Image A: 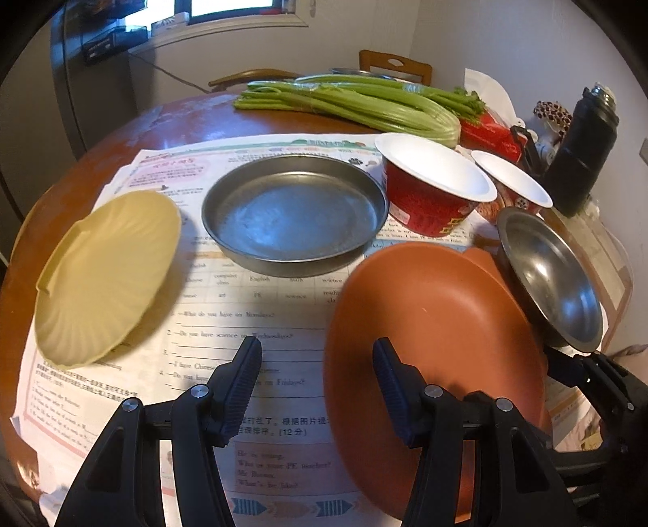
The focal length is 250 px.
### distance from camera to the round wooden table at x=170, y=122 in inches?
The depth is 13.9 inches.

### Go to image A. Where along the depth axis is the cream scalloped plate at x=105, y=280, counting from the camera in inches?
5.3 inches.

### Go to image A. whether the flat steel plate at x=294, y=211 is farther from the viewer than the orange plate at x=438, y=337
yes

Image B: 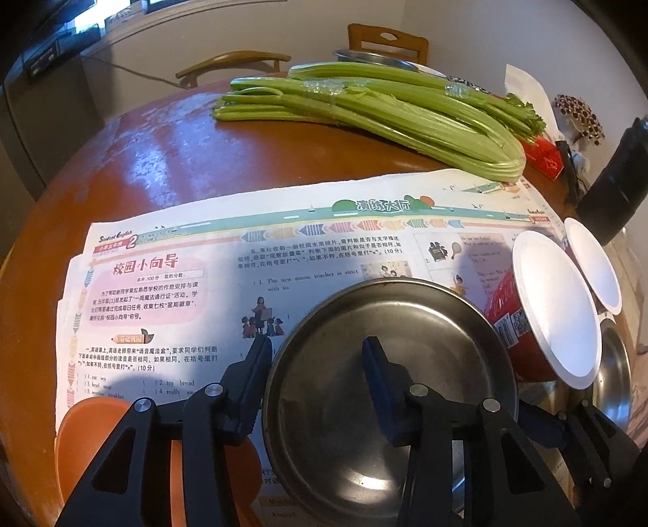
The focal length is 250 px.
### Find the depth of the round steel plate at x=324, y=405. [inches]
I'd say 4.4 inches.

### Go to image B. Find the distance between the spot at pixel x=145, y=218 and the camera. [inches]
I'd estimate 6.8 inches.

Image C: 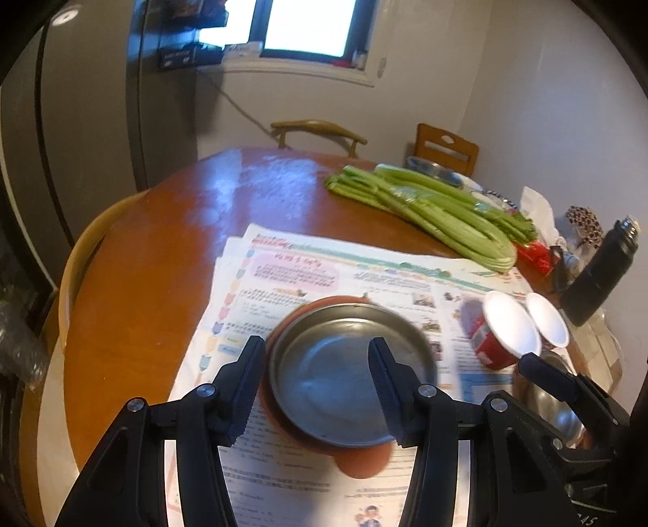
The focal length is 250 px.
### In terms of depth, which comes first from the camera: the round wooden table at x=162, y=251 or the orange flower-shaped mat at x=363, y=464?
Closer: the orange flower-shaped mat

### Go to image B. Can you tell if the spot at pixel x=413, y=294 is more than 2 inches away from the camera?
yes

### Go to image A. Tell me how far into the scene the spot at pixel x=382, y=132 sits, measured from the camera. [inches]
About 13.1 inches from the camera.

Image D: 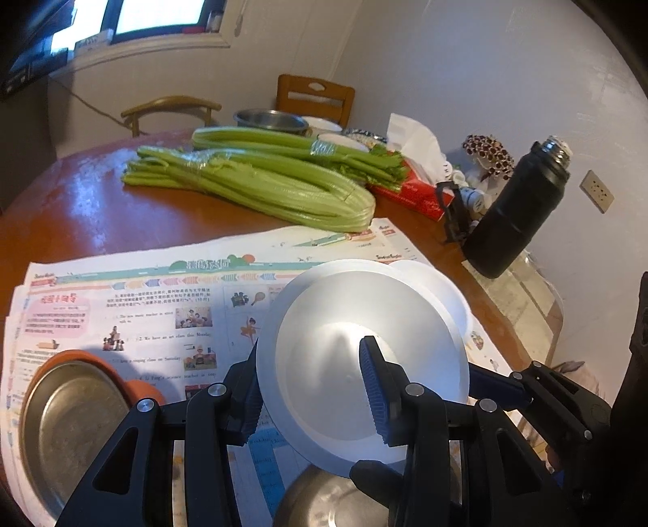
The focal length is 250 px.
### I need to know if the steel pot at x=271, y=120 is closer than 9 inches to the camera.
no

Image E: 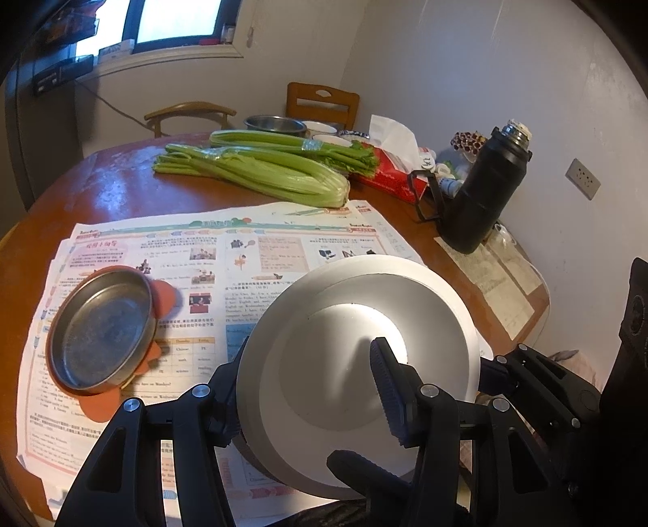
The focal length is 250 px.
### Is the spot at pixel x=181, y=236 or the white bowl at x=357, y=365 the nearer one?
The white bowl at x=357, y=365.

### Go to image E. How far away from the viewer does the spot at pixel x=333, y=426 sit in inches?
Roughly 4.7 inches.

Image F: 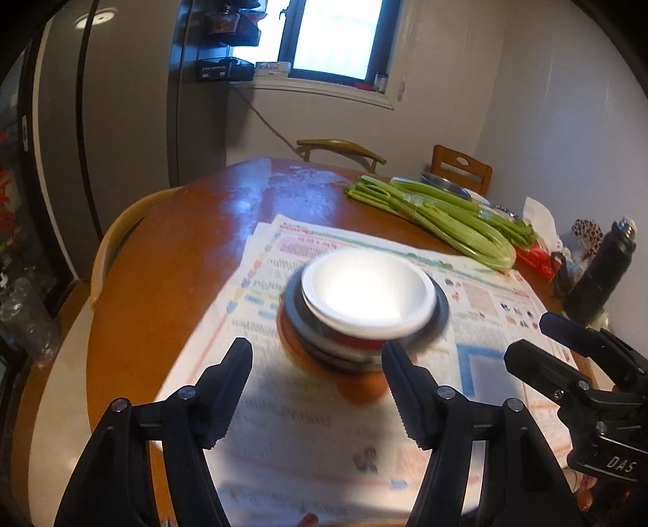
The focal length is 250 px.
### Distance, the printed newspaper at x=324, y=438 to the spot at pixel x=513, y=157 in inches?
Roughly 59.4 inches.

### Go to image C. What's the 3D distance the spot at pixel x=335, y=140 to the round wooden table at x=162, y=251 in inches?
Somewhere around 47.5 inches.

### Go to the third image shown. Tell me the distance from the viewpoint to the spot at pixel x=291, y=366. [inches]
Around 7.8 inches.

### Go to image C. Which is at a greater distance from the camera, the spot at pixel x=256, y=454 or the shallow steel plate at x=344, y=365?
The shallow steel plate at x=344, y=365.

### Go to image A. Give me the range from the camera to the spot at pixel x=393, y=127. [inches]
I'd estimate 12.6 inches.

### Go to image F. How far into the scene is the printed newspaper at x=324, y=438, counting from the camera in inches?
It's 6.8 inches away.

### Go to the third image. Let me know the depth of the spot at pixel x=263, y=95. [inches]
It's roughly 39.5 inches from the lens.

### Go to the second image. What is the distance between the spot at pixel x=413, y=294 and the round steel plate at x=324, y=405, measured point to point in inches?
Roughly 3.1 inches in a straight line.

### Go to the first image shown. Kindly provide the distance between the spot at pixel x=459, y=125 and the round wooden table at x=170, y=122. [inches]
Roughly 20.2 inches.

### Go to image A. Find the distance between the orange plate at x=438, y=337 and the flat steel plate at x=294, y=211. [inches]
That's roughly 5.5 inches.

